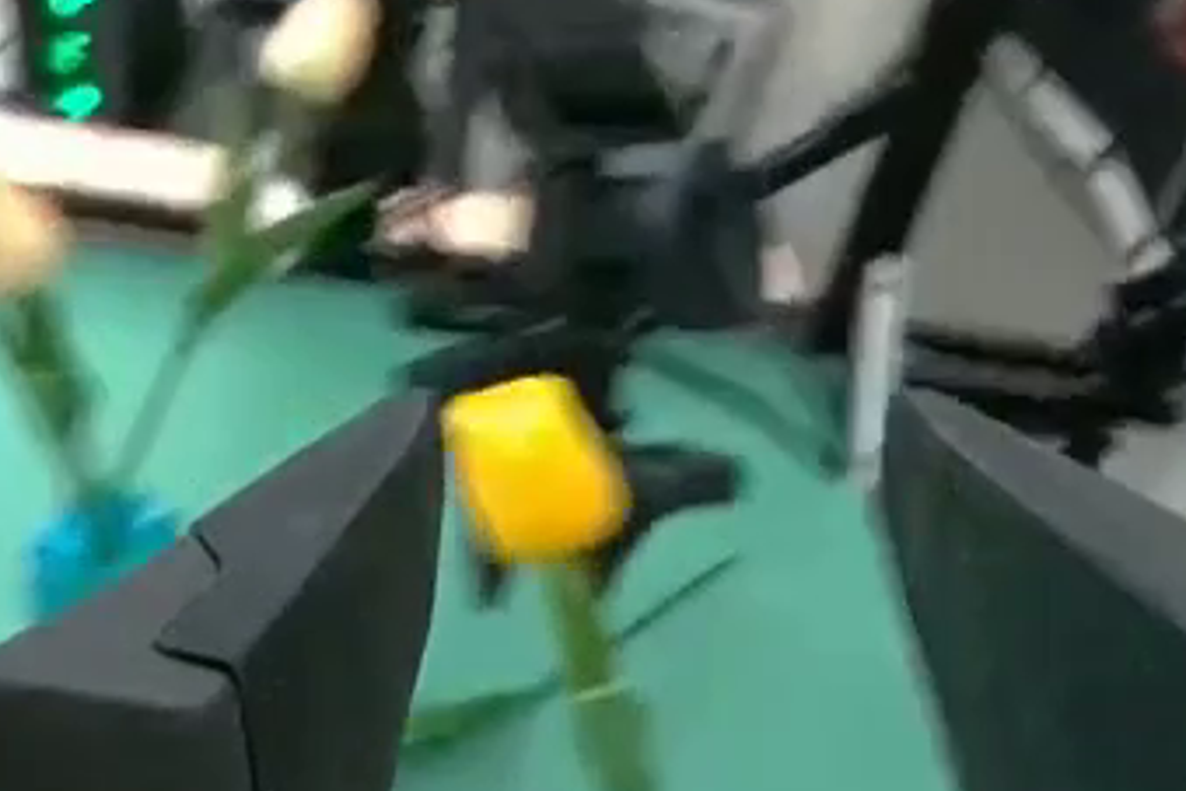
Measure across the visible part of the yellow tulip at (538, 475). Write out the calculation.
Actual size: about 4.5 cm
Endpoints: (507, 381), (565, 557)
Size in pixels = sqrt((565 - 507)^2 + (557 - 381)^2) = 185 px
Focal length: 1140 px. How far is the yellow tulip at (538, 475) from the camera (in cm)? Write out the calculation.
Distance from the camera = focal length * actual size / size in pixels = 1140 * 4.5 / 185 = 27.7 cm
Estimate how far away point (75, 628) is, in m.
0.062
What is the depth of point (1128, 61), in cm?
324.2
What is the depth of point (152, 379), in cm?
69.3
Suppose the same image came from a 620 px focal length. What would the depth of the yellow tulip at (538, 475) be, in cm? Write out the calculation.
Distance from the camera = focal length * actual size / size in pixels = 620 * 4.5 / 185 = 15.1 cm
